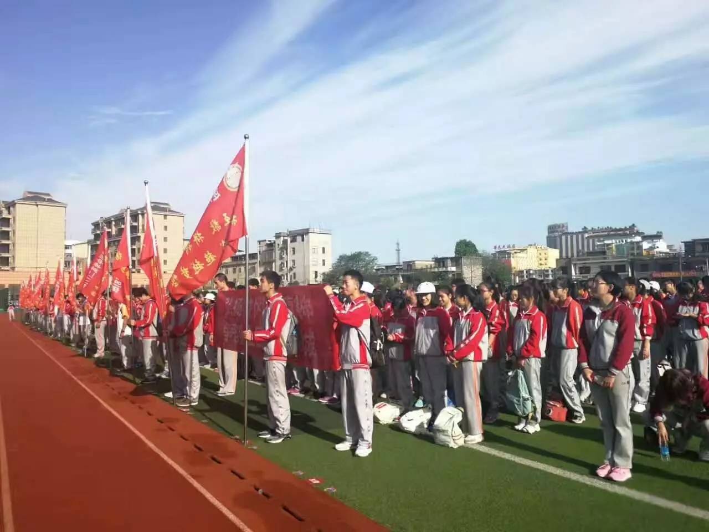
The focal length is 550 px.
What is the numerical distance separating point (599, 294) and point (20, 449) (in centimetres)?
701

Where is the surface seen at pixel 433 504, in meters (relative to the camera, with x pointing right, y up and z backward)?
(0.69, -2.06, -4.70)

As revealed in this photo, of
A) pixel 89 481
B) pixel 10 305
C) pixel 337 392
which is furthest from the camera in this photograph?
pixel 10 305

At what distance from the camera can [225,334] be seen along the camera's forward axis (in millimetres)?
9555

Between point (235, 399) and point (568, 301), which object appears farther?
point (235, 399)

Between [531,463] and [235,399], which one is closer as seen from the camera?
[531,463]

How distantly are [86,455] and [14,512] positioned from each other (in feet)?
5.44

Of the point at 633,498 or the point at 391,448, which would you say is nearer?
the point at 633,498

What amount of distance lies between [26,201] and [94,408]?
7192 cm

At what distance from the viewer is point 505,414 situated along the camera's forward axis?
8.16 m

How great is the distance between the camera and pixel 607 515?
4.39 metres

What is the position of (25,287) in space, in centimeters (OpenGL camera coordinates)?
(-2281, -148, -3778)

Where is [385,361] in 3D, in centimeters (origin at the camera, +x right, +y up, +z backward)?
(52, -159, -909)

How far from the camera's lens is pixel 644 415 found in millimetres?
6293

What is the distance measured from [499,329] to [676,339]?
324 cm

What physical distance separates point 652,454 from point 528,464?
141 centimetres

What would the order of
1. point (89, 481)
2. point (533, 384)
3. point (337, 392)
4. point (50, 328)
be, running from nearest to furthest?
point (89, 481)
point (533, 384)
point (337, 392)
point (50, 328)

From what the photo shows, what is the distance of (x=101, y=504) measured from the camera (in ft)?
16.5

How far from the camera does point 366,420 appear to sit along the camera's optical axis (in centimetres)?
634

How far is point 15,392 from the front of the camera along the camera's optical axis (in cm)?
1086

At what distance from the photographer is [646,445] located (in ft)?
20.4

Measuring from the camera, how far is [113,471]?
232 inches

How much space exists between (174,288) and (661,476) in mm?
6810
